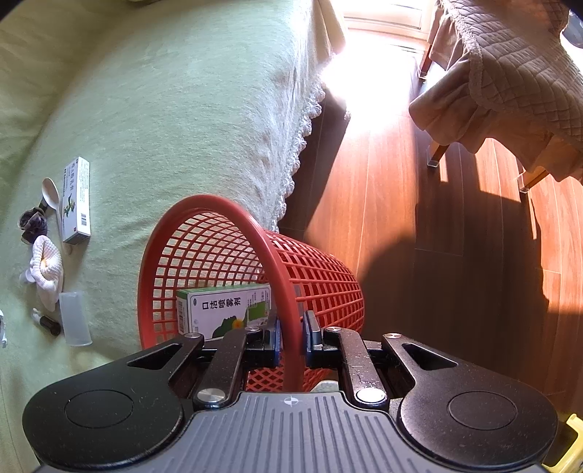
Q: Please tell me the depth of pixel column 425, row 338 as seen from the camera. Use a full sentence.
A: Pixel column 425, row 338 has a depth from the camera of 66.3 cm.
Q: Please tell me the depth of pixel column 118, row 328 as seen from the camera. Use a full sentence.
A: Pixel column 118, row 328 has a depth from the camera of 26.6 cm.
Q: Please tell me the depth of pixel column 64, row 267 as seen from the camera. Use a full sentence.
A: Pixel column 64, row 267 has a depth from the camera of 28.8 cm.
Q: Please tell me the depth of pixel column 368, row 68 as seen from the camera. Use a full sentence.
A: Pixel column 368, row 68 has a depth from the camera of 94.8 cm.
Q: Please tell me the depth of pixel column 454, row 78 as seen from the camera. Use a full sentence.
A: Pixel column 454, row 78 has a depth from the camera of 40.1 cm.
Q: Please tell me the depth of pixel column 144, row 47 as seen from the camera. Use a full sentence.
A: Pixel column 144, row 47 has a depth from the camera of 41.4 cm.
